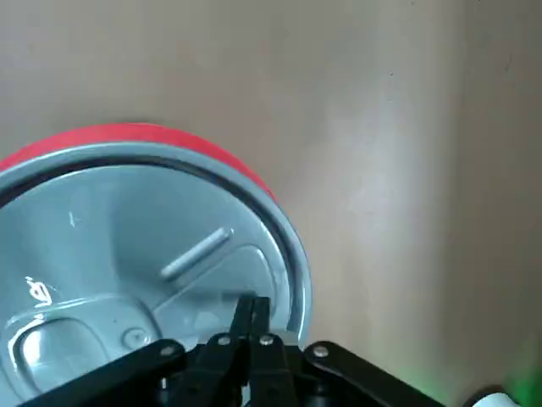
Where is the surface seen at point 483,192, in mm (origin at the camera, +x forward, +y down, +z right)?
(479, -22, 309)

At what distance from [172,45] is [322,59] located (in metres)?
0.157

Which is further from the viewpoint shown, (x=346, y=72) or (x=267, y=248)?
(x=346, y=72)

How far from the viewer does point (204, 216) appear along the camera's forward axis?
0.149 meters

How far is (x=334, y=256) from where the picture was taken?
0.416 m

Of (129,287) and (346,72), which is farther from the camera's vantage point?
(346,72)

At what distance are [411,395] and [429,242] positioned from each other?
426mm

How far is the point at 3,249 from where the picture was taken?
5.15 inches

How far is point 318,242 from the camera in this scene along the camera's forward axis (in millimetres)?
404

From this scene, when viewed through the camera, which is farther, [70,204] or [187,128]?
[187,128]

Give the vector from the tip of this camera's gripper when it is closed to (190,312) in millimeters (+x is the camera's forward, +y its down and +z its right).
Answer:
(2, 0, -31)

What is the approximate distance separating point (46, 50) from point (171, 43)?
0.339ft

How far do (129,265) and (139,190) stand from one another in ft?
0.116

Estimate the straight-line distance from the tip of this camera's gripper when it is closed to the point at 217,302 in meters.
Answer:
0.020

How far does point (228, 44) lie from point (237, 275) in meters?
0.253

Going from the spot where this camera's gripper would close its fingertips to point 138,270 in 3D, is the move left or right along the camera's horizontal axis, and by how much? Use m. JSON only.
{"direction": "left", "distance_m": 0.052}

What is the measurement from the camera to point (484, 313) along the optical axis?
0.539m

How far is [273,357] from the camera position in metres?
0.098

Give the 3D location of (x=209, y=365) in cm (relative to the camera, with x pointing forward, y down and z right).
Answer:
(9.4, 4.5, -1.8)

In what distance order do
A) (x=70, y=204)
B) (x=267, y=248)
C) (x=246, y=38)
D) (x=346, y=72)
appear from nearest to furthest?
(x=70, y=204)
(x=267, y=248)
(x=246, y=38)
(x=346, y=72)

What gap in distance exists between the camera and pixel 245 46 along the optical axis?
0.327m

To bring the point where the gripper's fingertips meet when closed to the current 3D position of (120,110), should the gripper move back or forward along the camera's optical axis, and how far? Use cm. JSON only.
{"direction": "forward", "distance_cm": 14.7}

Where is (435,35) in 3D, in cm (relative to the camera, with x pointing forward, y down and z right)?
(39.6, -21.0, 19.9)

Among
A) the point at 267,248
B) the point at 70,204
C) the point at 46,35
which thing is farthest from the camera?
the point at 46,35

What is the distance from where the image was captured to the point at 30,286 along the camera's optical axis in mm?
137

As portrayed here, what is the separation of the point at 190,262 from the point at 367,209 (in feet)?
1.011

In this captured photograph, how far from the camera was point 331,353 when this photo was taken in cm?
10.1
